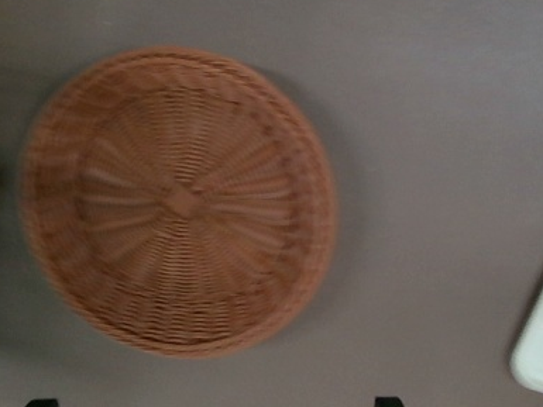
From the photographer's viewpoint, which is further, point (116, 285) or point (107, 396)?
point (107, 396)

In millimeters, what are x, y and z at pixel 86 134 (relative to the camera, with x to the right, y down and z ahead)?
(-175, -66, 524)

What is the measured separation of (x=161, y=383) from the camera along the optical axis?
1.996ft

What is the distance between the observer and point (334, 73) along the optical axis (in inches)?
19.66

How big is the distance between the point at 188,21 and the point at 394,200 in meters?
0.256

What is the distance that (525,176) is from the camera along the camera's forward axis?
50.3 centimetres

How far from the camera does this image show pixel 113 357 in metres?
0.607

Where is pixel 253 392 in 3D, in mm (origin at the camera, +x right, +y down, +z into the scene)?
(-19, 204, 597)

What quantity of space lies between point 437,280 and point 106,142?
13.80 inches

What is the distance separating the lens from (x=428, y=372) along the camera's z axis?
0.567m

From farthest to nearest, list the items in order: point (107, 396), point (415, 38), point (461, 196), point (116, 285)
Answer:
point (107, 396) > point (116, 285) > point (461, 196) > point (415, 38)

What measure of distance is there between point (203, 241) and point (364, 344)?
19.7 centimetres

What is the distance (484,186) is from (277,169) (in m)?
0.197

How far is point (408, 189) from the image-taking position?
1.703ft

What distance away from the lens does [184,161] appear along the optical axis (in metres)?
0.522

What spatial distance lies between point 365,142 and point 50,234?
1.026ft

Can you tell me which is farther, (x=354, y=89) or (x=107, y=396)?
(x=107, y=396)

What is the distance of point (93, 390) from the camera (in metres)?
0.621

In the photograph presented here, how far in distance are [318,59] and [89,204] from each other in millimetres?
263

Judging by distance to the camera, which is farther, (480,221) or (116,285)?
(116,285)

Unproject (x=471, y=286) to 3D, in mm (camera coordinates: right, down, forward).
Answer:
(199, 82, 537)

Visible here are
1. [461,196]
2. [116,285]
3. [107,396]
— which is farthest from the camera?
[107,396]

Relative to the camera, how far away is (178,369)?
1.972 ft
